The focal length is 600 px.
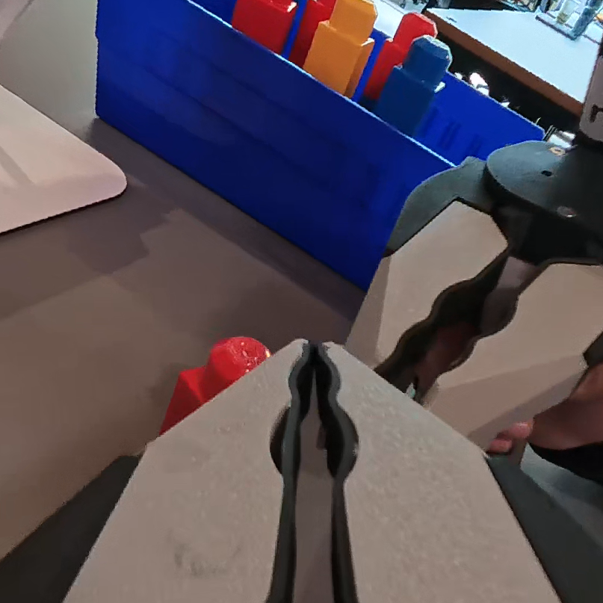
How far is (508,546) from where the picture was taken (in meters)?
0.07

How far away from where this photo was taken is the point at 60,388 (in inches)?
9.96

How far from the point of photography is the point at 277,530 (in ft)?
0.26

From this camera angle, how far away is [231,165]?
0.42 meters

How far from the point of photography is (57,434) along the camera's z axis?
234mm

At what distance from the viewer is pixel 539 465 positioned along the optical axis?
13.40 inches

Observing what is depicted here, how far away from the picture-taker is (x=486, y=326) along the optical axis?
0.21 m
